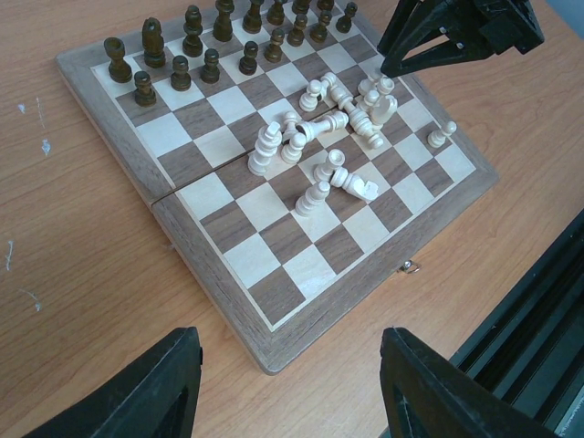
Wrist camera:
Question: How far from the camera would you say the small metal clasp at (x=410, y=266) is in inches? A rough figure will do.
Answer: 12 inches

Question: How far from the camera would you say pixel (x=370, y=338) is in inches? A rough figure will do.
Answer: 11 inches

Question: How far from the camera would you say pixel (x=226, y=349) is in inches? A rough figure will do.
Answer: 10 inches

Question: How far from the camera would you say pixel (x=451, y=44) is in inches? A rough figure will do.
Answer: 11 inches

